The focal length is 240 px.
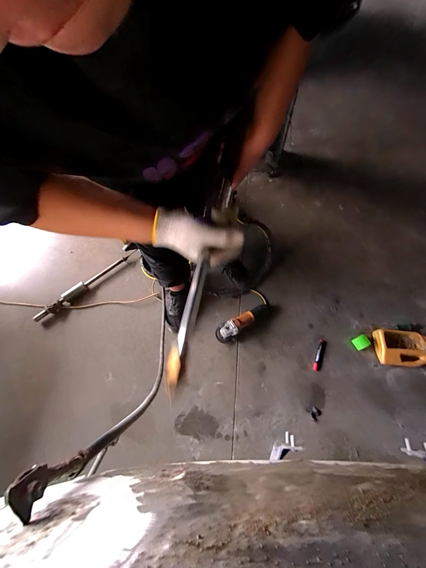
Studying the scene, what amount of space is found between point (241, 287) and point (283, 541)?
113.0 centimetres

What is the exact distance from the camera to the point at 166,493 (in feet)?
0.761

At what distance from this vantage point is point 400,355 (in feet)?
3.548

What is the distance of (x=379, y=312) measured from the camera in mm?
1199

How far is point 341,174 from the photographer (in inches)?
65.73

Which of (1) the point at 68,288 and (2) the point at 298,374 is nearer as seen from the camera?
(2) the point at 298,374

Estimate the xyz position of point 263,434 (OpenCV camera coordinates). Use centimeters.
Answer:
(21.0, 63.1, 99.8)

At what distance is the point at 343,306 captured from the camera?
4.039ft

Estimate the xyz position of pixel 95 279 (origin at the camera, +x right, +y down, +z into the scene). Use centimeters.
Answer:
(-66.8, -2.7, 135.3)

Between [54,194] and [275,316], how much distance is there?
1070 millimetres

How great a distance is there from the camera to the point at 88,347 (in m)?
1.228

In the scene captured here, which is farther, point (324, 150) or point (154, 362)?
point (324, 150)

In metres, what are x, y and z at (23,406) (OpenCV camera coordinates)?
(-0.875, 0.567, 1.102)

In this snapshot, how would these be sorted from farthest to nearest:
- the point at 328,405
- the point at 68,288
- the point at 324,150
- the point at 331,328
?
the point at 324,150 → the point at 68,288 → the point at 331,328 → the point at 328,405

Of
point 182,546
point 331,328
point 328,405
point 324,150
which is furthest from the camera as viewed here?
point 324,150

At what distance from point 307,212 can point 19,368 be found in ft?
6.132

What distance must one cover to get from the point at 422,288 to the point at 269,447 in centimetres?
111.4

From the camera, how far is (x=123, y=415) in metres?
1.055

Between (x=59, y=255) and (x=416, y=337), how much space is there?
6.348 ft

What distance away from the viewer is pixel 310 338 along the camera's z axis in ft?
3.814

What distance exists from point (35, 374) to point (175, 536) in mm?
1347

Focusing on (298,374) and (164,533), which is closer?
(164,533)

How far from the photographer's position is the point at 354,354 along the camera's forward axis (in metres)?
1.135
